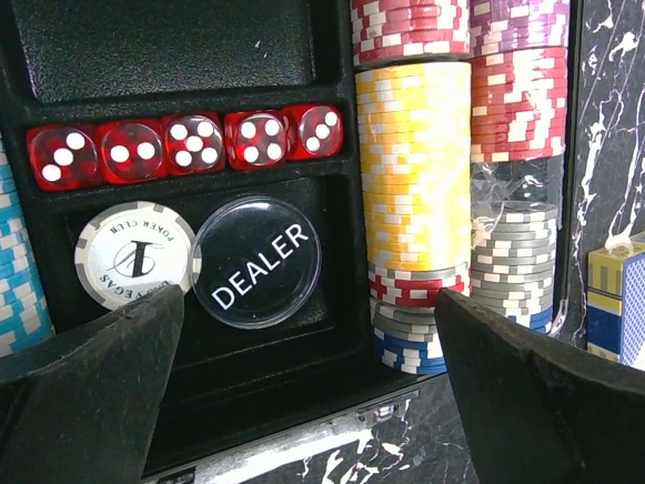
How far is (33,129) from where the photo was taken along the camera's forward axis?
0.115 m

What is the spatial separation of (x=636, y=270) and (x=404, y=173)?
0.179m

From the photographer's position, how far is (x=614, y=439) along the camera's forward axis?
6.3 cm

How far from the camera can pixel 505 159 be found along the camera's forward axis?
0.159 m

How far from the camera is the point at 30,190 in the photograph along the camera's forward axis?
0.116 meters

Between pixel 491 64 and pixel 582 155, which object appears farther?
pixel 582 155

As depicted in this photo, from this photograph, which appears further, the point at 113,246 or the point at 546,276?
the point at 546,276

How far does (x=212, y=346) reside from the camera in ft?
0.542

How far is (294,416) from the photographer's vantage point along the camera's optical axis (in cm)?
14.6

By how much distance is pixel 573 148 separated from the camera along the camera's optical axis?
18.1 centimetres

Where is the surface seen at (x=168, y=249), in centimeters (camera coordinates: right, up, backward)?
(-5.3, -0.3, -14.9)

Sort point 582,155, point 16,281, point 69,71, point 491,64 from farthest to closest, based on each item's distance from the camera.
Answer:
point 582,155
point 491,64
point 69,71
point 16,281

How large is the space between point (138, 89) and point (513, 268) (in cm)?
14.8

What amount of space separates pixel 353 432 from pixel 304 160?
0.401 feet

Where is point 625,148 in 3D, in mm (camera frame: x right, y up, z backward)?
(171, 53, -246)

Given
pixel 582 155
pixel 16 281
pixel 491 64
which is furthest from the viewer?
pixel 582 155

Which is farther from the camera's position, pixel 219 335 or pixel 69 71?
pixel 219 335

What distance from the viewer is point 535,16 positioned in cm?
14.5

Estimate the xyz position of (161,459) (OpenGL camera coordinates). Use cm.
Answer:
(-5.0, -6.8, -13.3)

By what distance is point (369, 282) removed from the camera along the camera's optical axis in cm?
16.4

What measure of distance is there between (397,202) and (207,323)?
0.273 ft

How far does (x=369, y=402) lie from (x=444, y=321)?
43mm

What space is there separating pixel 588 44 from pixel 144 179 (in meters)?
0.222
